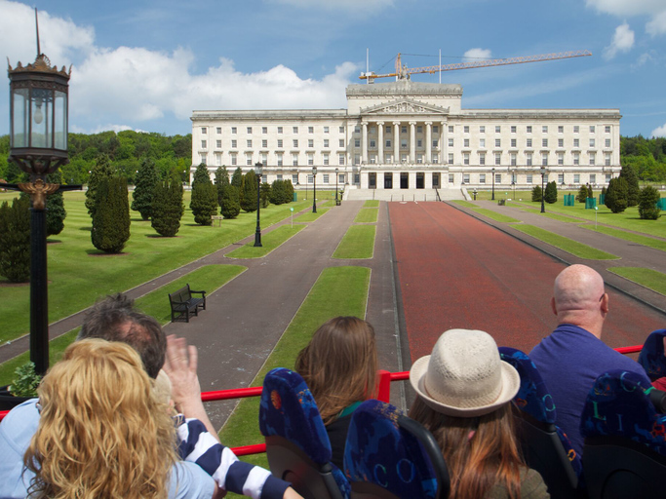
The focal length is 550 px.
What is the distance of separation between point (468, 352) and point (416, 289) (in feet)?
55.7

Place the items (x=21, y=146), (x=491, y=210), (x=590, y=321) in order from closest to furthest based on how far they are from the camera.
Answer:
(x=590, y=321)
(x=21, y=146)
(x=491, y=210)

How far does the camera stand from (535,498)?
2453 millimetres

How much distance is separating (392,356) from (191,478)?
32.7 feet

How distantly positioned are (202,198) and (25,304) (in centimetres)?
2234

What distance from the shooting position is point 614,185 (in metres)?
50.4

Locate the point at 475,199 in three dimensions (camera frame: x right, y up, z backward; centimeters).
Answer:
(1861, 656, -7148)

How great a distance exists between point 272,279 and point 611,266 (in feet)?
47.5

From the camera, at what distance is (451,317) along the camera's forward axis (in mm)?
15501

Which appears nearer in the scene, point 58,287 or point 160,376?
point 160,376

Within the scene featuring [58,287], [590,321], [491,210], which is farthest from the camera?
[491,210]

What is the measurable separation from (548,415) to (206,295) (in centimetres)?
1717

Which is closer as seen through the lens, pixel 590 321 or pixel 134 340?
pixel 134 340

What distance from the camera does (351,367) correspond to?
10.5ft

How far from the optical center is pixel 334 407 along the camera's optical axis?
3204 millimetres

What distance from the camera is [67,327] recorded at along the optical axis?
15.3 metres

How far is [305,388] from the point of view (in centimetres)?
283

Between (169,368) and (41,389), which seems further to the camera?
(169,368)

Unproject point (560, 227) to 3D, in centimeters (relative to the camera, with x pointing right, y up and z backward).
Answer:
(1620, 156, -3882)

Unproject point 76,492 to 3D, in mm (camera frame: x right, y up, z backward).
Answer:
(-1023, -972, -2232)

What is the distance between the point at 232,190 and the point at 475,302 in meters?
32.0

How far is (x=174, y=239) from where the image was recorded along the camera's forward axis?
33.0 m

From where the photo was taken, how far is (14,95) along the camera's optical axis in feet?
22.1
